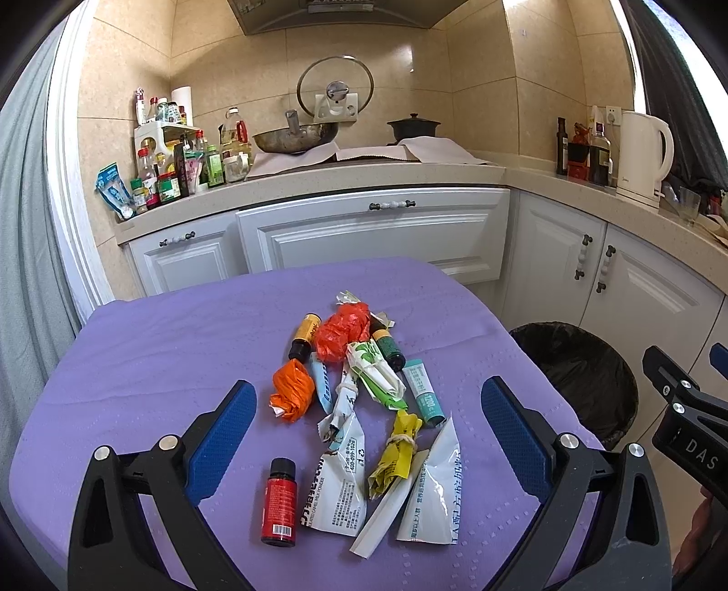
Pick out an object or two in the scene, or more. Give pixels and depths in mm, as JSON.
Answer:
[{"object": "purple-covered table", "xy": [137, 364], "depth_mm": 294}, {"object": "red bottle", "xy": [279, 500], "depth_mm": 151}, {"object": "orange crumpled bag", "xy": [294, 391], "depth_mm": 228}, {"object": "wok", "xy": [296, 137], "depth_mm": 732}, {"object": "yellow wrapper", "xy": [401, 450], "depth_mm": 184}, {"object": "black pot", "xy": [413, 127], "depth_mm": 846}]

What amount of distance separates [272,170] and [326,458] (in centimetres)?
74.7

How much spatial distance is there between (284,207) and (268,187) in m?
0.075

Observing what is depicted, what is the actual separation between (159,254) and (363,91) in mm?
1009

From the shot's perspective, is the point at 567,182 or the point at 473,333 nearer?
the point at 473,333

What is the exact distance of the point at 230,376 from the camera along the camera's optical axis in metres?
0.285

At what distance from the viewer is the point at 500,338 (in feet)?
1.013

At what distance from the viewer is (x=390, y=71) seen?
3.063ft

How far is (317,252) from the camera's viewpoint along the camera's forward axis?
2.307 feet

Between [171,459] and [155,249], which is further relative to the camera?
[155,249]

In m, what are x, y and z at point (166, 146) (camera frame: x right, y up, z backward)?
(-0.677, 0.535, -0.637)

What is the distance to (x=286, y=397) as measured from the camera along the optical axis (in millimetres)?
225

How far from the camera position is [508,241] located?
0.828 meters

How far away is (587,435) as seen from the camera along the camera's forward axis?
0.572 feet

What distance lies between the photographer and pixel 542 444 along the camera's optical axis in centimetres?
6.3

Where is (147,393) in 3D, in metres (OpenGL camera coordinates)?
(-0.272, -0.109, -0.251)

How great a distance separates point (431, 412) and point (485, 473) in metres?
0.071
